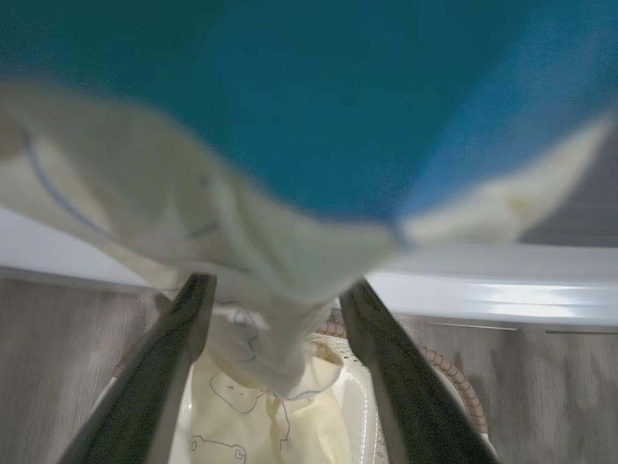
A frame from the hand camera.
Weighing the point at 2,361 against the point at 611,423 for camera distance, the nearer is the point at 2,361.
